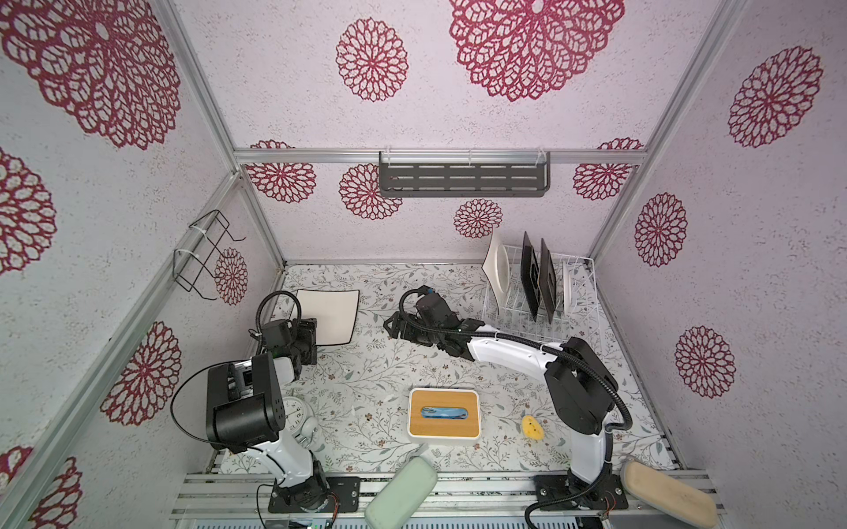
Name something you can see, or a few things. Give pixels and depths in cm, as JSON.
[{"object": "white square plate black rim", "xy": [496, 265], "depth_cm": 97.3}, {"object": "yellow sponge piece", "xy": [530, 424], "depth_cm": 83.9}, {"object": "white wooden tissue box", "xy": [445, 414], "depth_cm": 85.8}, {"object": "small white round plate", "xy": [567, 281], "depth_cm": 99.8}]
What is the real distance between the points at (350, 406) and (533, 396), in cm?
50.4
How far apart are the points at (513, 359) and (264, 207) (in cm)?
93.8
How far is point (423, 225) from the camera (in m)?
1.160
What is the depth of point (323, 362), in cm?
97.5
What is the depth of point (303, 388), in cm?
92.5
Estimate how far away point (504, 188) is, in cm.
95.6
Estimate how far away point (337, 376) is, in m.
0.948
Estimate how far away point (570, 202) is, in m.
1.101
